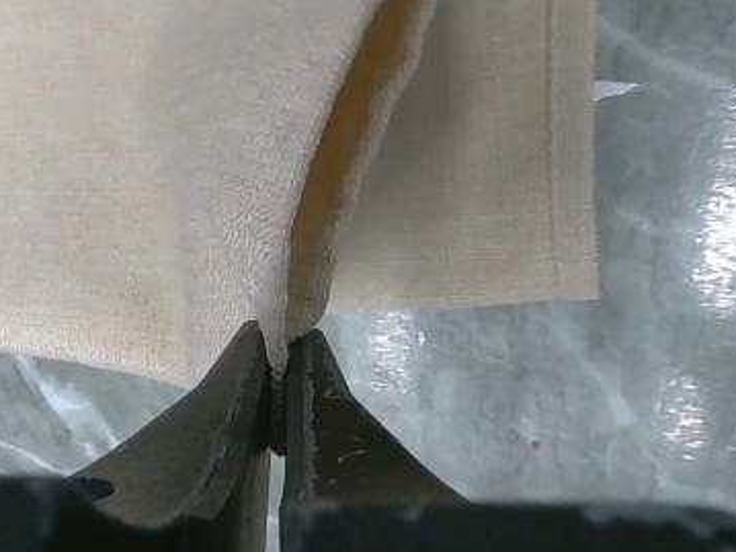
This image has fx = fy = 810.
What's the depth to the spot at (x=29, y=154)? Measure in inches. about 9 in
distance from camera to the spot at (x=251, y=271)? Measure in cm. about 20 cm
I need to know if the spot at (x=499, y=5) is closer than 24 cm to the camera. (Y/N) Y
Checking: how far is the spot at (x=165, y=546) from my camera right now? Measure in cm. about 5 cm
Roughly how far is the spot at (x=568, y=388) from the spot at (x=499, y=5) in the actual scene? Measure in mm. about 101 mm
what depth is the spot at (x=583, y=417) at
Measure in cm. about 22 cm
